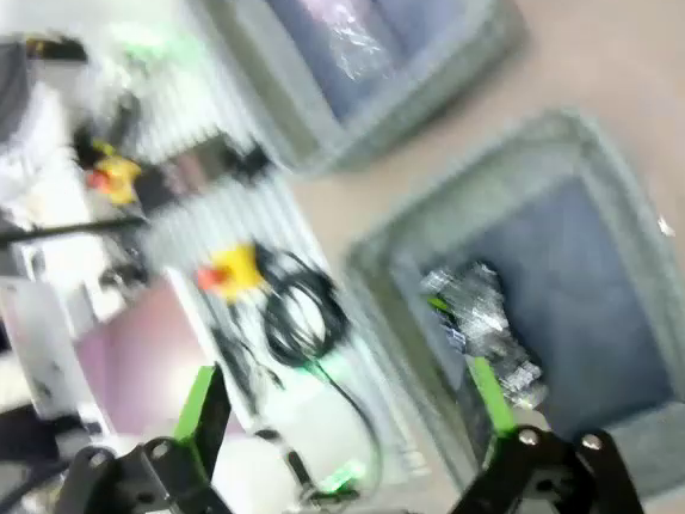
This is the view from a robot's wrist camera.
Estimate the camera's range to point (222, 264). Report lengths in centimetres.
about 65.9 cm
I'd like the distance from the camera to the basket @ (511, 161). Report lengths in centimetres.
about 30.9 cm
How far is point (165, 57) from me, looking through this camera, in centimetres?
about 72.9 cm
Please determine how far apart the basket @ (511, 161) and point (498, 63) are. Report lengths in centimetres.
about 8.6 cm
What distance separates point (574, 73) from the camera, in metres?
about 0.285 m
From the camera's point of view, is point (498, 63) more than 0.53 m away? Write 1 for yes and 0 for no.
0
